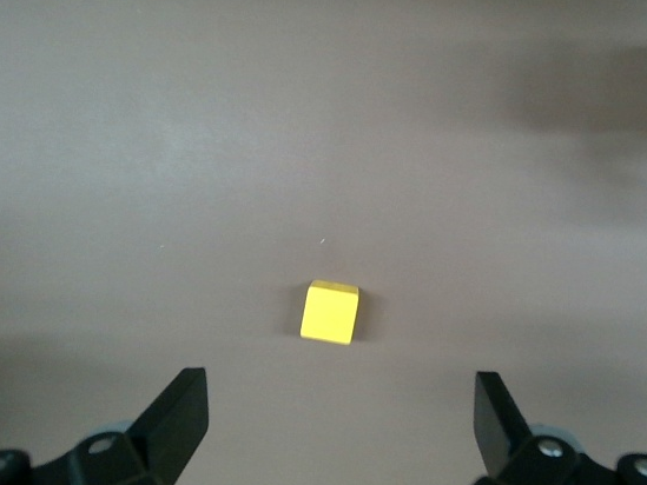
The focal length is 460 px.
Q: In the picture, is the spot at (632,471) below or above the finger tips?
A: below
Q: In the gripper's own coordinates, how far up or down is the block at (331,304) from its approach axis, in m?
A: down 0.056 meters
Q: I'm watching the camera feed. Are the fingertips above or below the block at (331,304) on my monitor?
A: below
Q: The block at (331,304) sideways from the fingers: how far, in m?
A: left 0.029 meters
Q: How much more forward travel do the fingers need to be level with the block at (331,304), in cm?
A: 27.2 centimeters
